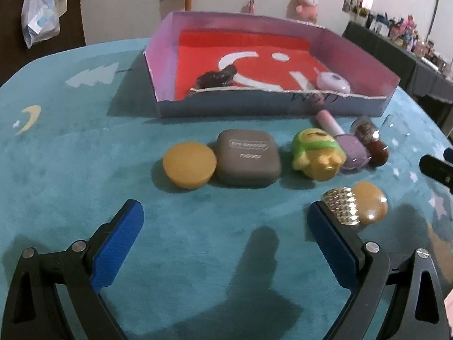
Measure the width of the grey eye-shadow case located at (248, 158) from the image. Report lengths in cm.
roughly 4.7 centimeters
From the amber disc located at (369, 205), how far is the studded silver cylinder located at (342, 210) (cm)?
roughly 3.5 centimeters
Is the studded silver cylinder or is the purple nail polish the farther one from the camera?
the purple nail polish
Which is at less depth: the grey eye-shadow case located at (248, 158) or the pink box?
the grey eye-shadow case
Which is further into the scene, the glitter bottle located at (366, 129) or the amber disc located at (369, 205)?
the glitter bottle
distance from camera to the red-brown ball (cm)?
roughly 16.4 centimeters
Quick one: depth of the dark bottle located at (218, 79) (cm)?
roughly 21.2 centimeters
